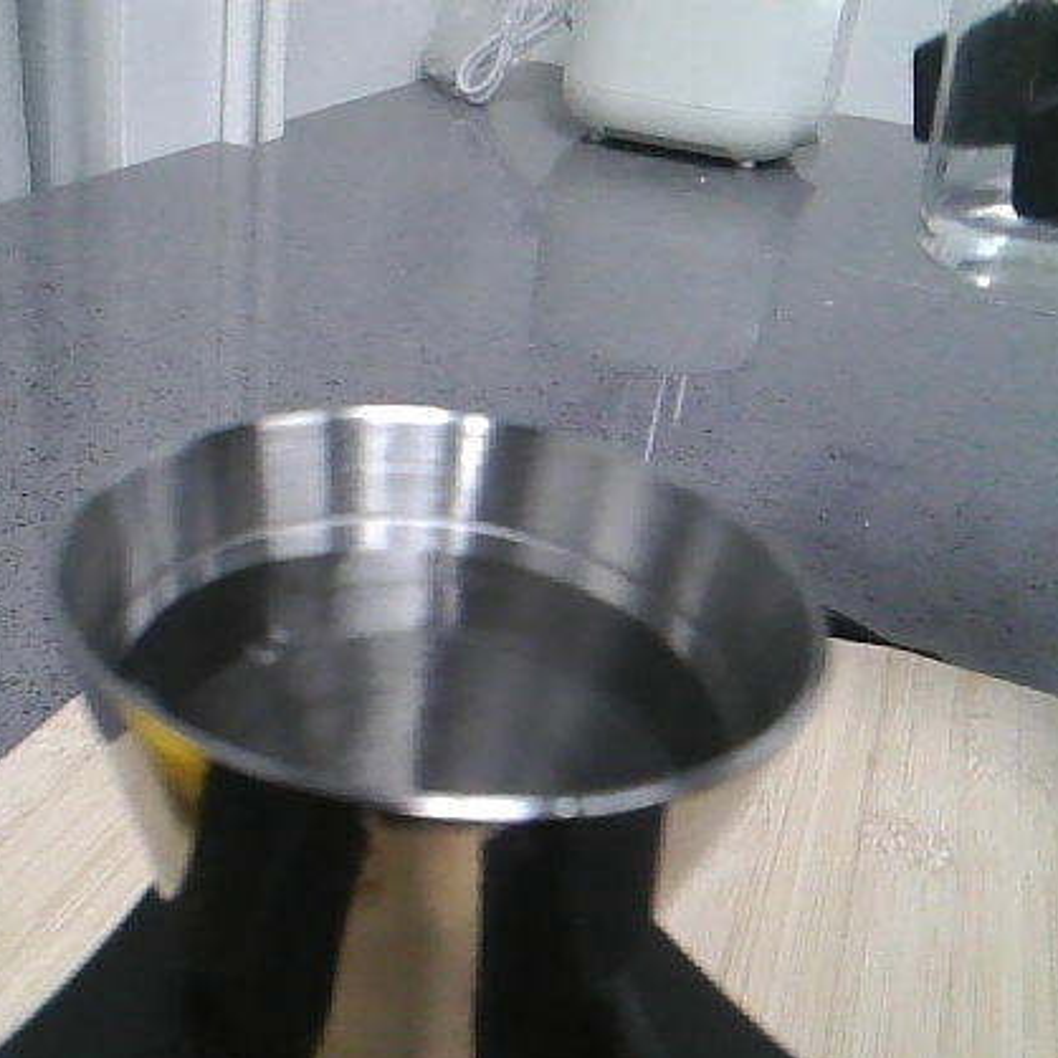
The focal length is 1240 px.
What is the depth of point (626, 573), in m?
0.09
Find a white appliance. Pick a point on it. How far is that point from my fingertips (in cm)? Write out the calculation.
Where the fingertips would meet: pixel (384, 911), depth ≈ 11.6 cm
White appliance: pixel (717, 77), depth ≈ 92.1 cm
Ahead = object depth - fingertip depth = 92.1 - 11.6 = 80.5 cm
Right of the fingertips ≈ 24.2 cm
Down from the fingertips ≈ -38.4 cm
Distance = sqrt(ahead^2 + right^2 + down^2) = sqrt(80.5^2 + 24.2^2 + (-38.4)^2) = 92.4 cm
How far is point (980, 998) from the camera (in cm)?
24.6
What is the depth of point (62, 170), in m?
0.75
